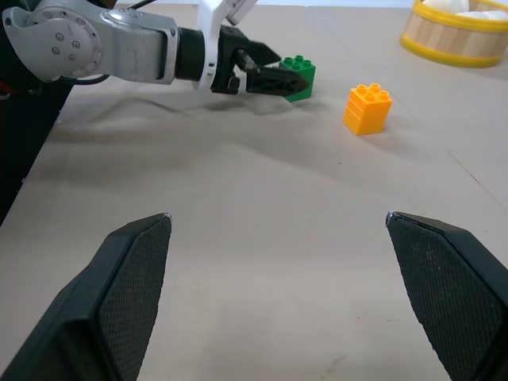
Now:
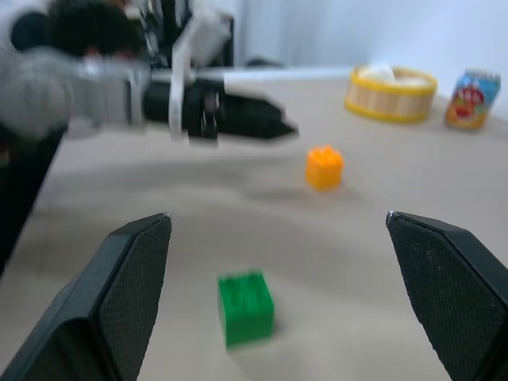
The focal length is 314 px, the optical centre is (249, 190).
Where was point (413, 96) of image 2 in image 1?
[488, 34]
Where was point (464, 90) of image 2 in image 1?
out of view
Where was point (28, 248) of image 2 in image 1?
[46, 168]
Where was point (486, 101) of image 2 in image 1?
out of view
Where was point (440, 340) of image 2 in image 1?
on the gripper
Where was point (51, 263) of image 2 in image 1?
[68, 186]
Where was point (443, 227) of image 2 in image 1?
on the gripper
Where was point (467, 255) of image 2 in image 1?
on the gripper
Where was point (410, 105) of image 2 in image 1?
[483, 44]
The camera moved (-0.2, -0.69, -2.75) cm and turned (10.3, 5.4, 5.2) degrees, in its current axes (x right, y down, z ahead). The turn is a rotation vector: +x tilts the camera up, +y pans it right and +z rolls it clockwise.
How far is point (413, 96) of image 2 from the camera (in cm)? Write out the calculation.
Match in image 1: (488, 34)
Lens distortion: small
Corrected for the turn = (488, 34) rotated by (-10.3, -5.4, -5.2) degrees = (419, 89)
Disparity in y = 89 - 96 = -7 px, too small to triangulate
Depth by eye: about 56.0 cm
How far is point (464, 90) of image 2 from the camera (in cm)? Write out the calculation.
Match in image 1: out of view, so can't triangulate
Depth by eye: about 54.5 cm
